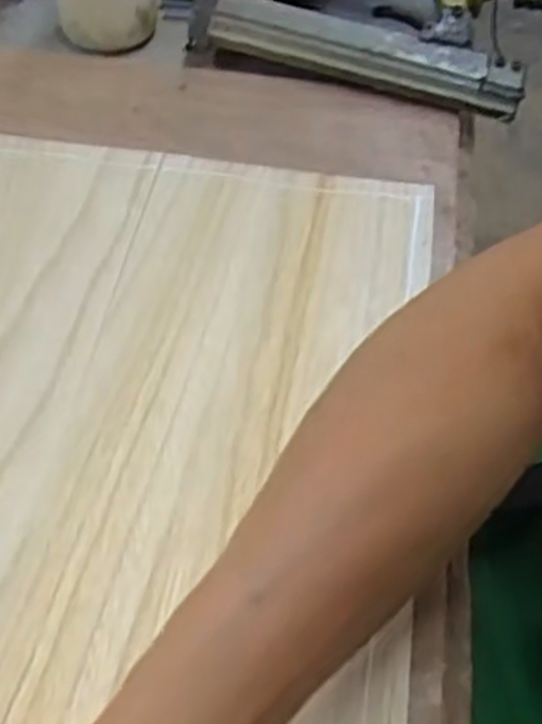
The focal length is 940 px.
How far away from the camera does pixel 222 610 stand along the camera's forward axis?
0.278 meters

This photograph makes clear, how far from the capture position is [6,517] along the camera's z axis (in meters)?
0.390

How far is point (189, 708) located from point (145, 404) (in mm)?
182

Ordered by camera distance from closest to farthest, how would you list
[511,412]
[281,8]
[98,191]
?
1. [511,412]
2. [98,191]
3. [281,8]

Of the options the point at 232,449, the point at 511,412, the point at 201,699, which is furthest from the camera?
the point at 232,449

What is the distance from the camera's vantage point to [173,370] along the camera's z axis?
1.430 ft

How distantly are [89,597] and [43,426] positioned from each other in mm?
86

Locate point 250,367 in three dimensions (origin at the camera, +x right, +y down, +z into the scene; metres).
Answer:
(-0.009, 0.002, 0.437)

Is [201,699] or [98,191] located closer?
[201,699]

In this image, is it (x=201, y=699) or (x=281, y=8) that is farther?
(x=281, y=8)

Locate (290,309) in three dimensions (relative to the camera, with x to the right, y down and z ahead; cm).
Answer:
(0.9, -2.6, 45.6)

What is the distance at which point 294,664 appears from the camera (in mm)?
281

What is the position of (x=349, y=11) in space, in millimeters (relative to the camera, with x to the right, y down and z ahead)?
(54, -242, 627)

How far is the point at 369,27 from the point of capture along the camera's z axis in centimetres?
57.6

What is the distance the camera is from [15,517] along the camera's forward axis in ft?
1.279

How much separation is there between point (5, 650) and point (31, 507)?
0.191 ft

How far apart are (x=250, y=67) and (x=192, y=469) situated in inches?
11.57

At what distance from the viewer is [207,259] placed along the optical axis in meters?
0.476

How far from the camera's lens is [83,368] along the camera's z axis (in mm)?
438

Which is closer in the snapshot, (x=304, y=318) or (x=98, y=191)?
(x=304, y=318)

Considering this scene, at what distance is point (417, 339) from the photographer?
0.323 meters

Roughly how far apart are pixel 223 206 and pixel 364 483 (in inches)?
9.45

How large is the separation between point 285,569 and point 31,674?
0.121 meters
